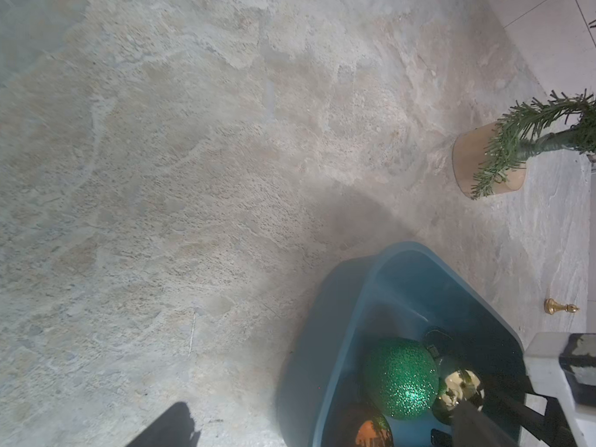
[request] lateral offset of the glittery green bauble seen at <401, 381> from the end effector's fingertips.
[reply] Right by 5 centimeters
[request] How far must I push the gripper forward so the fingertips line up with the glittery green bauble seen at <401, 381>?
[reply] About 8 centimeters
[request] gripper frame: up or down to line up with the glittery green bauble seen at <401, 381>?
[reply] Down
